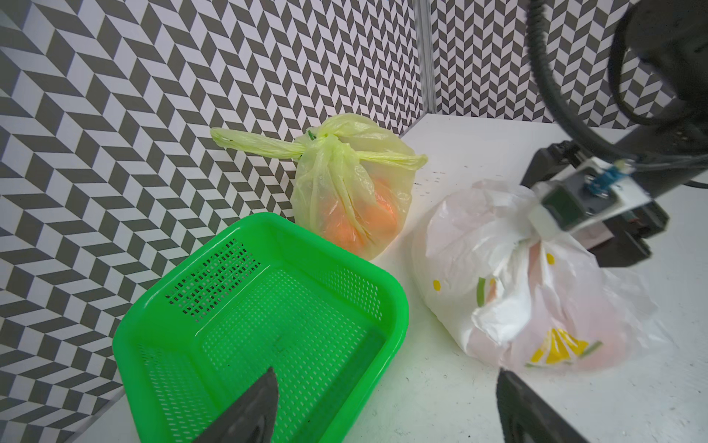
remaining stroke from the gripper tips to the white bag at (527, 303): 11.9 cm
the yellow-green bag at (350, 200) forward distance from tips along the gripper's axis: 30.2 cm
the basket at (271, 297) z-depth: 43.3 cm
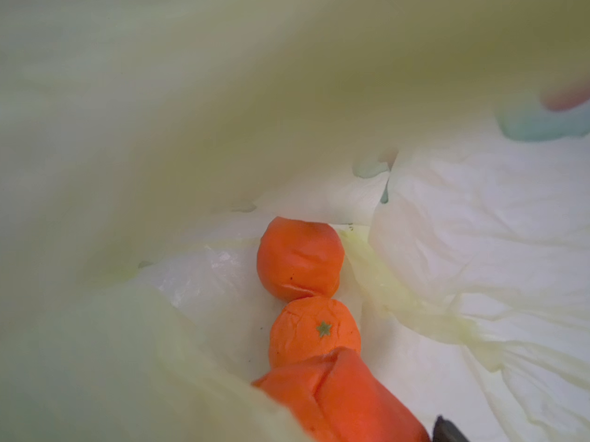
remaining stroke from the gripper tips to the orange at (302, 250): 12.7 cm
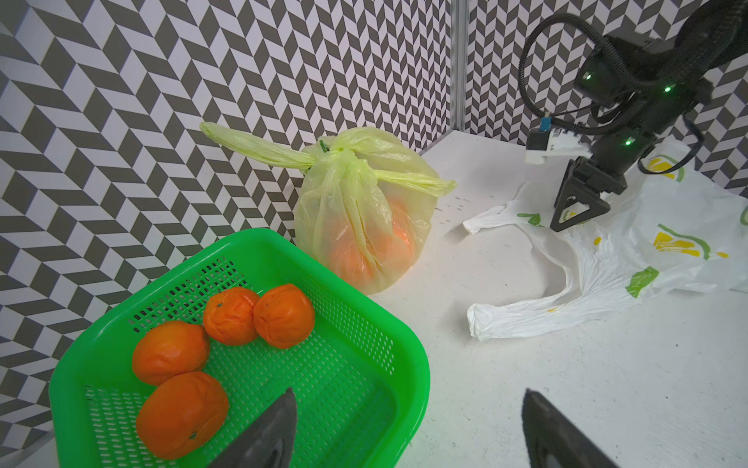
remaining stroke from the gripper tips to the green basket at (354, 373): 17.0 cm
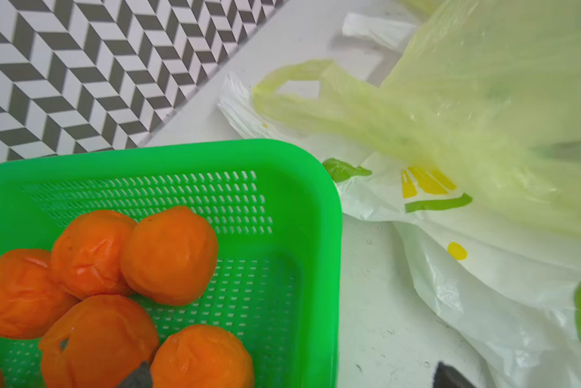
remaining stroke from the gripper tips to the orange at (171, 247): 12.5 cm
